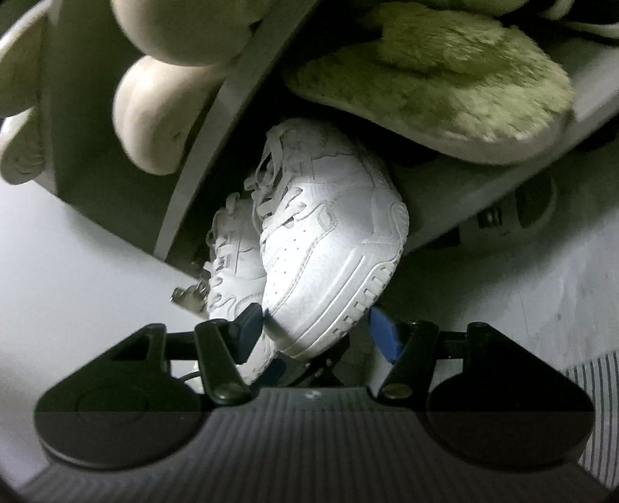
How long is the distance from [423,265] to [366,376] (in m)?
0.20

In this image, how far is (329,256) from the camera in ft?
0.43

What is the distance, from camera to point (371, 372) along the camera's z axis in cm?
38.8

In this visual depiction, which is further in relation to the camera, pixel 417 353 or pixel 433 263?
pixel 433 263

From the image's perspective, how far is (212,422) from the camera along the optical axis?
0.05m

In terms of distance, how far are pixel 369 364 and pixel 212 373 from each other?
0.37 metres

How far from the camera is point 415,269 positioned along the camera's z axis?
1.515 ft

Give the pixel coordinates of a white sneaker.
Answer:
[329,248]

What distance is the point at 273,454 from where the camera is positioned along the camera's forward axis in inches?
1.63

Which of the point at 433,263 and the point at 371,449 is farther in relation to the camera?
the point at 433,263

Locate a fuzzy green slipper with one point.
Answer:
[445, 81]

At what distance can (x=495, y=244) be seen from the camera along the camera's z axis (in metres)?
0.34

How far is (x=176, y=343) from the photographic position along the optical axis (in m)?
0.08

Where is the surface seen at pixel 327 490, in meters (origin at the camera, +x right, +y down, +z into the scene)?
(0.002, 0.038, 0.035)

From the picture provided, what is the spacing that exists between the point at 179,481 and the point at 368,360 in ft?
1.29

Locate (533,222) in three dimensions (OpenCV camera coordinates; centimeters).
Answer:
(27.1, -3.9, 28.4)

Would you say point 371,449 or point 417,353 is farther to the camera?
point 417,353

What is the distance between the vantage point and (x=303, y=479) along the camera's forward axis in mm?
37

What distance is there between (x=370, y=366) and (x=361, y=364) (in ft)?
0.05
